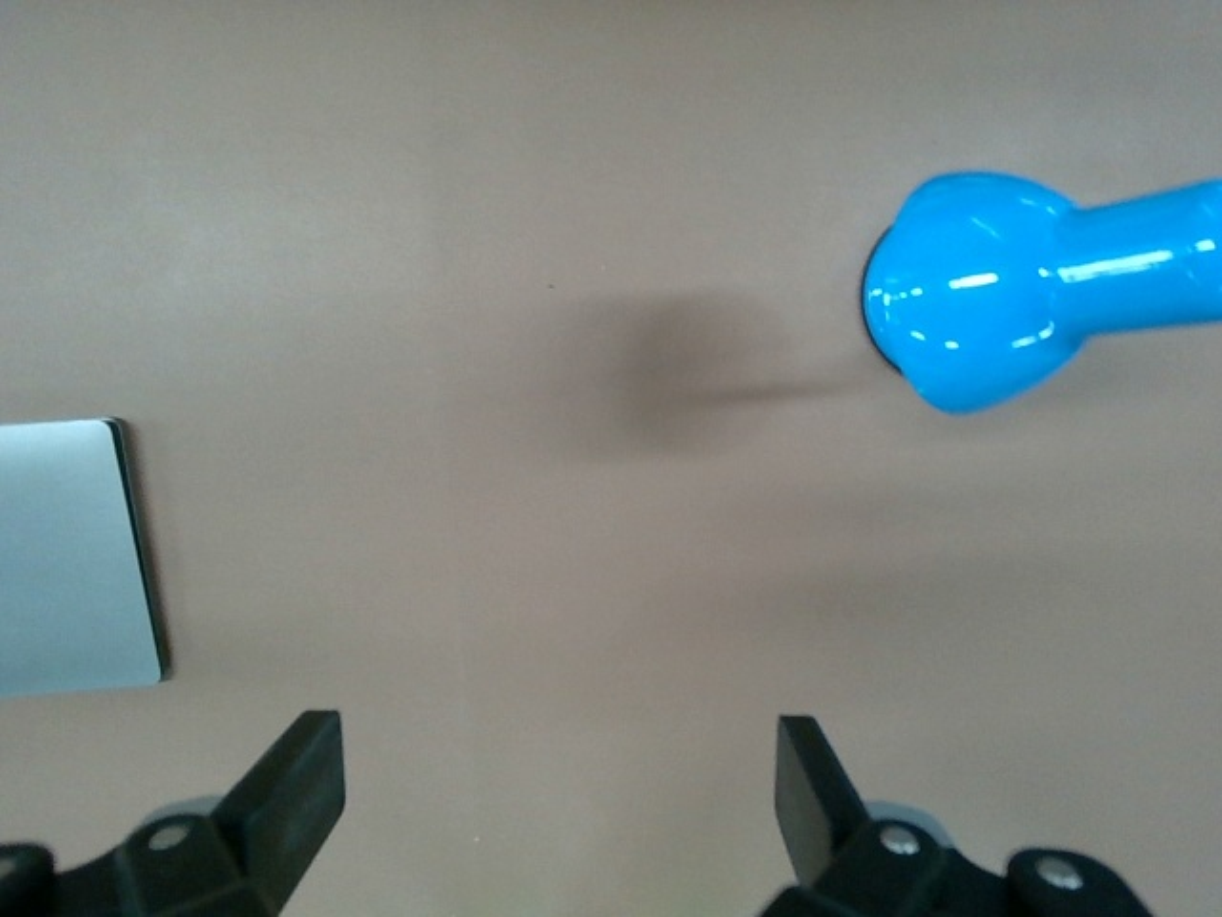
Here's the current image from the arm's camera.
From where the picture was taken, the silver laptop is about 0.563 metres away.
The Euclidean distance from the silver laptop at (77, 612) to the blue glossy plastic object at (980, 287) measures 0.652 metres.
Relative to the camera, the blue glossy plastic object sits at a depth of 0.323 metres.
